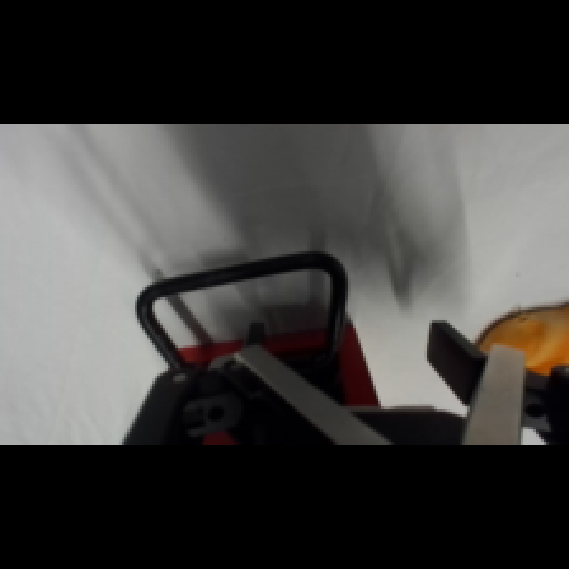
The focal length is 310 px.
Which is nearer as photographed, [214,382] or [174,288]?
[214,382]

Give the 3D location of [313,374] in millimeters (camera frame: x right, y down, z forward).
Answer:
(14, 44, 155)

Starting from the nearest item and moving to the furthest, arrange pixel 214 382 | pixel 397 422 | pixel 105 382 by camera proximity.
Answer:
pixel 397 422 → pixel 214 382 → pixel 105 382

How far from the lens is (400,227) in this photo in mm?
161

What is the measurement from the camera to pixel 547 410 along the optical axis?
101mm

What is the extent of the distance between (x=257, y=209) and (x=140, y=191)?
58 millimetres

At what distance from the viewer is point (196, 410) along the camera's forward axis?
0.102 m

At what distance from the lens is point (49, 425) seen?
241 mm

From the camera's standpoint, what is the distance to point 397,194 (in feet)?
0.500

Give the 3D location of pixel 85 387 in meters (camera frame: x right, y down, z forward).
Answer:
(-0.143, 0.071, 0.220)

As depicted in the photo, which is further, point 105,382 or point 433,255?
point 105,382

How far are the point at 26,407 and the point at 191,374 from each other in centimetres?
21.6

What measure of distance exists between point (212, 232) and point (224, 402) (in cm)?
9.1

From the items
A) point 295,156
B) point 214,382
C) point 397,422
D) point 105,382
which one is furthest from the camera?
point 105,382

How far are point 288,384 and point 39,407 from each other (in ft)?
0.789

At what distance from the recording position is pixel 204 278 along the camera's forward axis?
14.7 centimetres

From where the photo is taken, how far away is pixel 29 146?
142 millimetres

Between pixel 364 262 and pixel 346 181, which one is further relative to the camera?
pixel 364 262

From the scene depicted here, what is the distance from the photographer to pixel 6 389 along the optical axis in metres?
0.221

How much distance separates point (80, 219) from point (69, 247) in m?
0.019

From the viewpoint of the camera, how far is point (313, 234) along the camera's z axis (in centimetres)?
16.3

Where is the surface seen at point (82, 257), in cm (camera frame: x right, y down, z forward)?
(-11.2, -1.7, 17.0)

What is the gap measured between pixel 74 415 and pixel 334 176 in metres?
0.254
